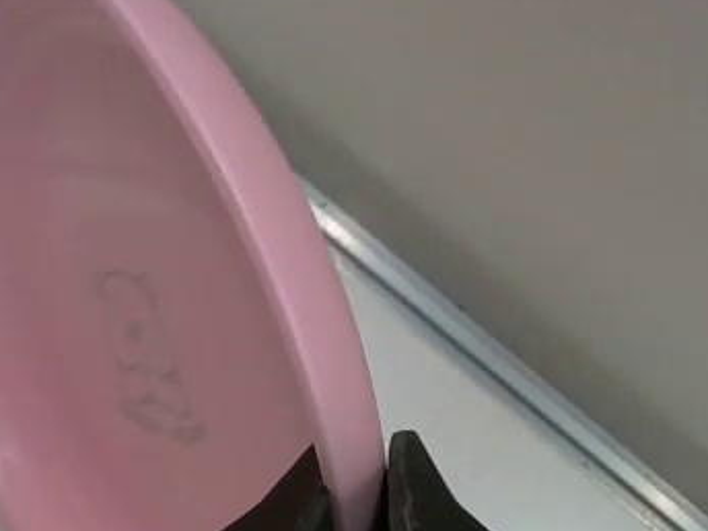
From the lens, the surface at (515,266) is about 0.425 m away.
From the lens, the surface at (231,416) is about 0.181 m away.
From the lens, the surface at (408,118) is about 0.394 m away.
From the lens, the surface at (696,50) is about 0.266 m away.
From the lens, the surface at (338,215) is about 0.472 m away.
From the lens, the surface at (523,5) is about 0.300 m away.
